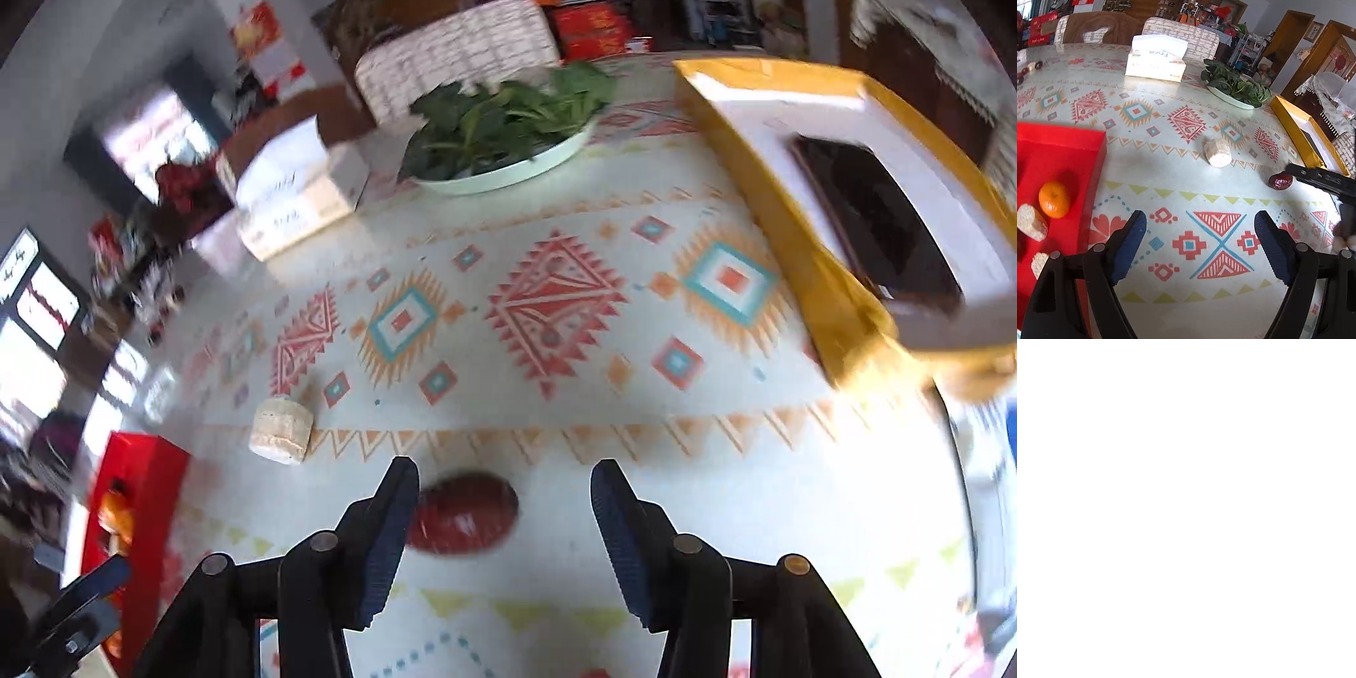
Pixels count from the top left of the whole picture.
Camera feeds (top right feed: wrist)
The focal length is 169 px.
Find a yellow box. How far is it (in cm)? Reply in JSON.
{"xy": [1302, 135], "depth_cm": 38.7}
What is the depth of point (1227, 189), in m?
0.235
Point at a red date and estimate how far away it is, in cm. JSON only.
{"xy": [1280, 181], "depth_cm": 25.3}
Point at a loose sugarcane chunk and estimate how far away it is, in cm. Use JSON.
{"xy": [1217, 152], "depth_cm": 23.0}
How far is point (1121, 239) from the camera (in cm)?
7.7
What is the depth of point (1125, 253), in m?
0.074
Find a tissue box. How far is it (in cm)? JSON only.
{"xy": [1155, 60], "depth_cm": 31.5}
